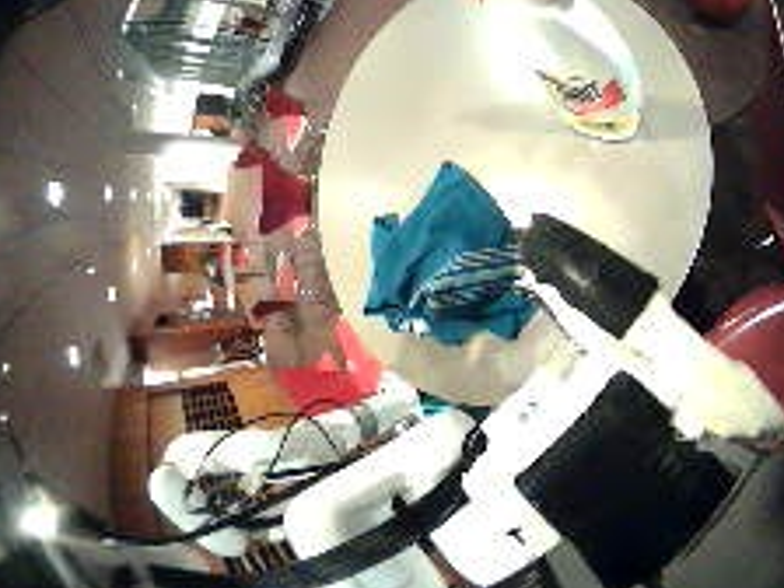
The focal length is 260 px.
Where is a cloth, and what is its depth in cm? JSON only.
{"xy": [446, 260], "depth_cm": 35.7}
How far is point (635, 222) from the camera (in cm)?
26.5
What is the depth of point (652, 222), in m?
0.25
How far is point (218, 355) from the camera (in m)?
3.77
